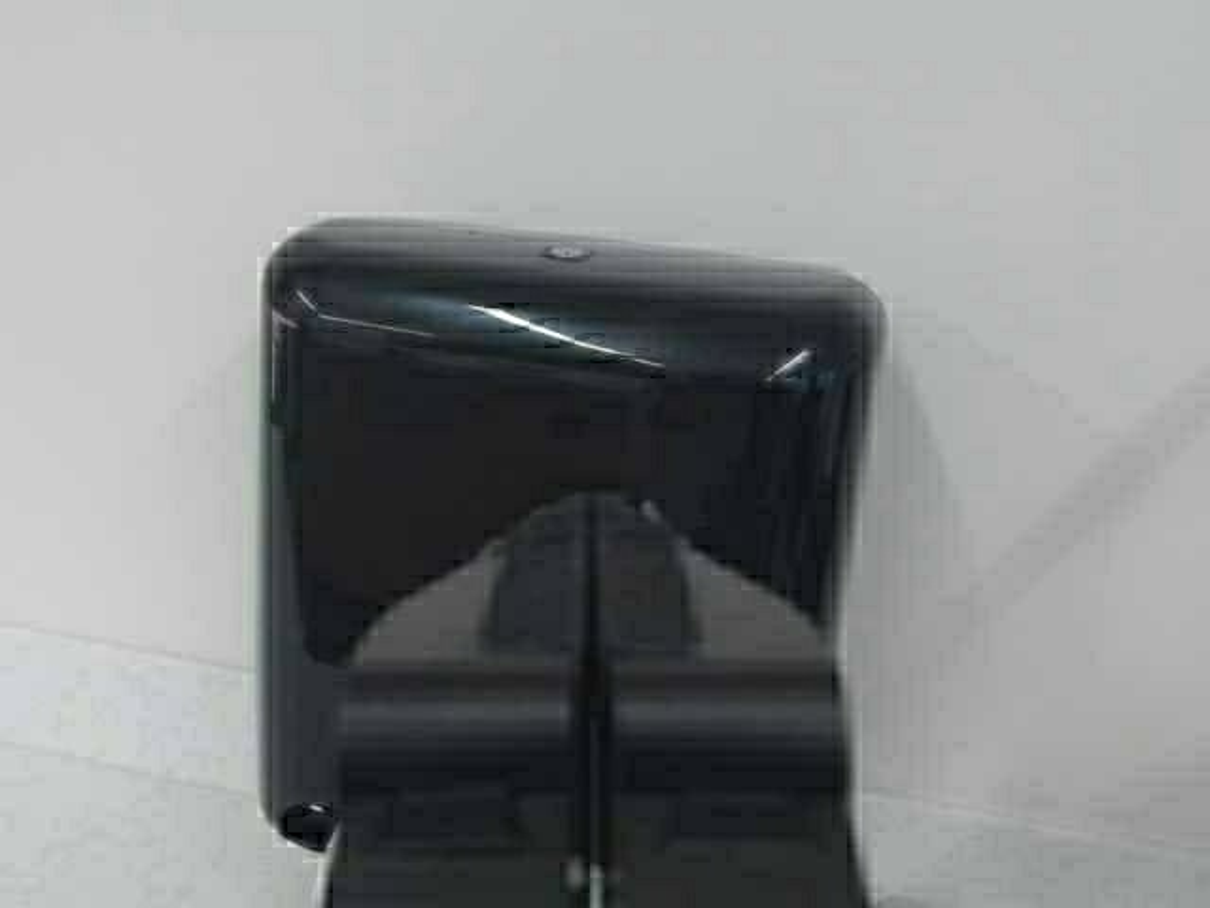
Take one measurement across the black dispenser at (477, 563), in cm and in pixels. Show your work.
Physical size: about 29.2 cm
Edges: (261, 563), (840, 563)
Apparent size = 840 - 261 = 579 px
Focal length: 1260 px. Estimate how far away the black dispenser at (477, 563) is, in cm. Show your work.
Depth = focal length * physical size / apparent size = 1260 * 29.2 / 579 = 63.5 cm
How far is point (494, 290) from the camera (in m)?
0.597
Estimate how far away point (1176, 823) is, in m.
0.744
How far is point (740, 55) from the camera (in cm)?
66.3
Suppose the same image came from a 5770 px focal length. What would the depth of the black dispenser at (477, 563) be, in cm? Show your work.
Depth = focal length * physical size / apparent size = 5770 * 29.2 / 579 = 291.0 cm
